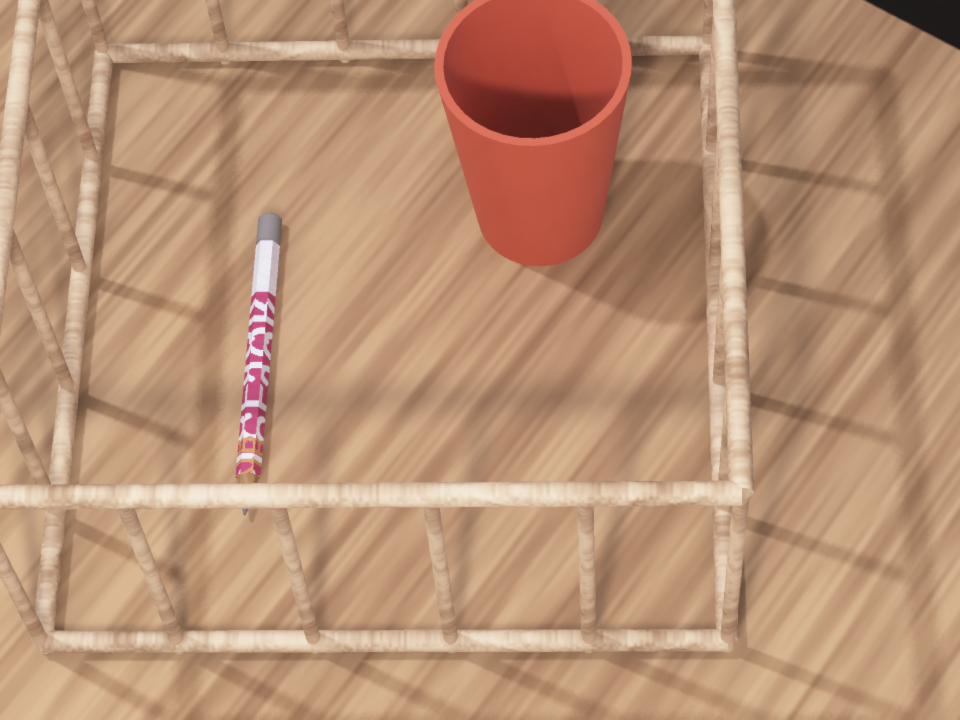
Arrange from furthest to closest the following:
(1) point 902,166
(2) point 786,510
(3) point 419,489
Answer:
1. (1) point 902,166
2. (2) point 786,510
3. (3) point 419,489

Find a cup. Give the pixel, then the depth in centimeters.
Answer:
(535, 95), 93.0 centimeters

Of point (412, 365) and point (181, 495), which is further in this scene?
point (412, 365)

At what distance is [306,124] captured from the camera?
978 millimetres

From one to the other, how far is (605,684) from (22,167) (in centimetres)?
30.2

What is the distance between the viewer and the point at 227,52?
0.986 metres

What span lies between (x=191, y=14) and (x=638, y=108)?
7.06 inches

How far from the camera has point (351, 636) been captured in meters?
0.867

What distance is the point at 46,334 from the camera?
34.74 inches

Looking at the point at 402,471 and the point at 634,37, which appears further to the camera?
the point at 634,37

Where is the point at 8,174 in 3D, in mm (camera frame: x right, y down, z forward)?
(-151, -59, 827)

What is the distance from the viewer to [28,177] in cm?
97.2

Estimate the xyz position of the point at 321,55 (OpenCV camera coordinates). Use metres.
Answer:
(-0.060, -0.116, 0.985)

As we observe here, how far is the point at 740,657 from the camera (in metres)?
0.866

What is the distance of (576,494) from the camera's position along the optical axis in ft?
2.504

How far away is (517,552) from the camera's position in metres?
0.888

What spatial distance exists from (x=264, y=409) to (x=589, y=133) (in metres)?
0.156

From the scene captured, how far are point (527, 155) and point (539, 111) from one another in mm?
79
